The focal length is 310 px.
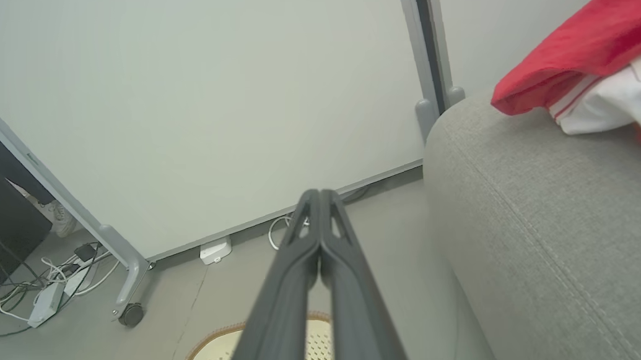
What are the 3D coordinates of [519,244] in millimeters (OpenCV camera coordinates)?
(165, 53, 247)

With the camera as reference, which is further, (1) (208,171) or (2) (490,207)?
(1) (208,171)

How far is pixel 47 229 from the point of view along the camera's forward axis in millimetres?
1745

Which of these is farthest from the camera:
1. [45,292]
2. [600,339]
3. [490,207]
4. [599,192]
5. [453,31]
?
[45,292]

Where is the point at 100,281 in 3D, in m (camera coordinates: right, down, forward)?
(-0.827, 0.380, 1.116)

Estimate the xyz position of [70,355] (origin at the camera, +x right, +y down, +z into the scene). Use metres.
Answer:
(-0.733, 0.514, 0.850)

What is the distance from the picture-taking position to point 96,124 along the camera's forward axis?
721 mm

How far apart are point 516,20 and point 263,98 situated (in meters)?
0.58

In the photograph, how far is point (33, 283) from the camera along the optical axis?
1287 millimetres

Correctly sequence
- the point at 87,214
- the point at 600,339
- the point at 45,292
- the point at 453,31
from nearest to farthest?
the point at 600,339 → the point at 453,31 → the point at 87,214 → the point at 45,292

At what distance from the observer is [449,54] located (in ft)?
2.23

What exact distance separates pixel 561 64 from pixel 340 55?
0.49 m

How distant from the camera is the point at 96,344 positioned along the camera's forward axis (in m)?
0.84

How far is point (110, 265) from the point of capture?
1.18 m

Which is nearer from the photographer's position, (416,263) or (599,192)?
(599,192)

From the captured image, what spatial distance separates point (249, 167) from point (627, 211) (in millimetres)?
726

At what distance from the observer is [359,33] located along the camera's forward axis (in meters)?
0.65

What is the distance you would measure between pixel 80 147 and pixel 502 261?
917 millimetres

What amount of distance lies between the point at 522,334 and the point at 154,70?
773 millimetres

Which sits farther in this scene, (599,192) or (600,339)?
(599,192)

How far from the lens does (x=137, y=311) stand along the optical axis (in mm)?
852

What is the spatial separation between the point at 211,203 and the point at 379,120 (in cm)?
51.3

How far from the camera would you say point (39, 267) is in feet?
4.61
